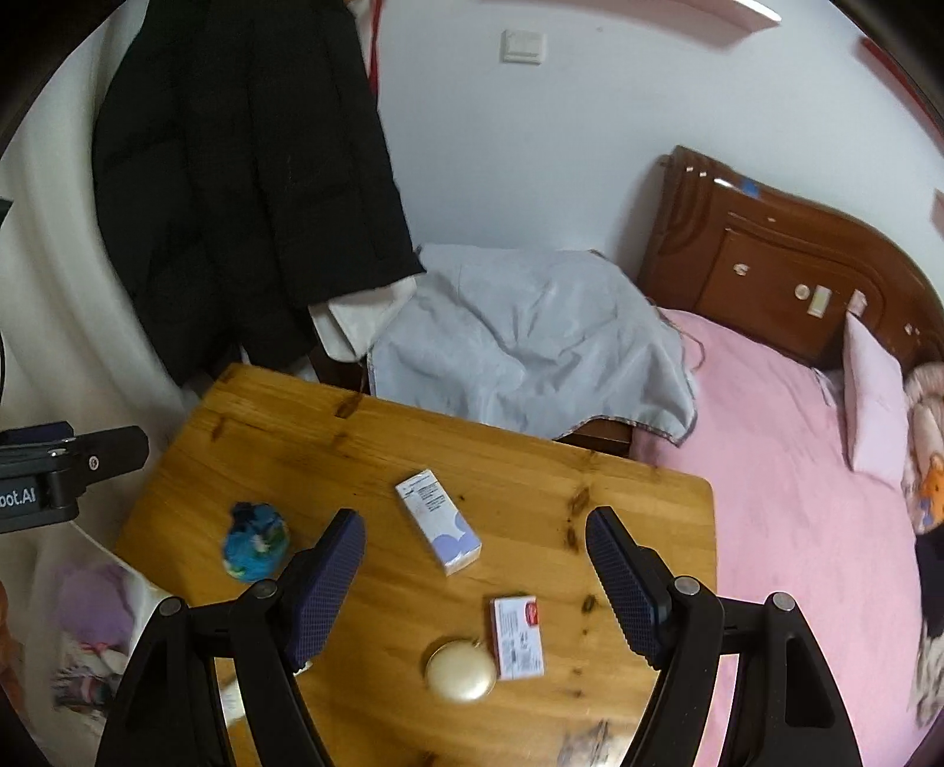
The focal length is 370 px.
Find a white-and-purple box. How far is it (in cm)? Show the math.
Pixel: (438, 521)
Edges: (421, 532), (457, 509)
Size in pixels = sqrt((457 - 421)^2 + (532 - 509)^2) = 43 px
Real size ≈ 3.6 cm
Depth = focal length * real size / size in pixels = 370 * 3.6 / 43 = 31.0 cm
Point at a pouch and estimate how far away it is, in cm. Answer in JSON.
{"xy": [255, 542], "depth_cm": 25.8}
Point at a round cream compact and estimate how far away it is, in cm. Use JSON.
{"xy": [462, 677], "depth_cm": 22.5}
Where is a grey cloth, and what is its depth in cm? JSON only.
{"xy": [530, 335], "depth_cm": 58.9}
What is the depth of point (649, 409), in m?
0.566
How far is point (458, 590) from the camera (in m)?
0.283
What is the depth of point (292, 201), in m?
0.346
